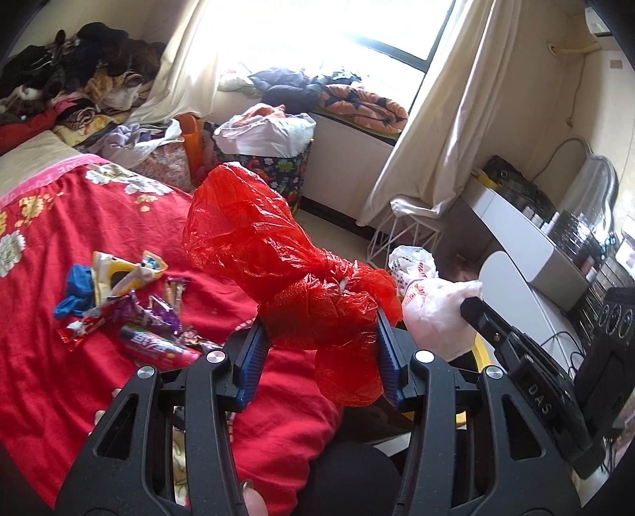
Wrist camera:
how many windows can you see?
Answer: One window
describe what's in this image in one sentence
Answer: A gripper holds a crumpled plastic bag in a cluttered bedroom, with snack wrappers on the bed, piles of clothes near a bright window, and a white dresser with a mirror on the right.
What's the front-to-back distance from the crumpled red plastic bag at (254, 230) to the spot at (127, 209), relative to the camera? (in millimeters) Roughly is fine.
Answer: Approximately 224mm
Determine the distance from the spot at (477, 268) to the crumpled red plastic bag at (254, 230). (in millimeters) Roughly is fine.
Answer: Approximately 1447mm
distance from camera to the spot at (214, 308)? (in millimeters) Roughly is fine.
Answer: Approximately 273mm
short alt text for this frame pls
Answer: Gripper holding a red plastic bag in a messy bedroom
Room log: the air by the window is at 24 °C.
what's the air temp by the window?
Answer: The air by the window is at 24 °C.
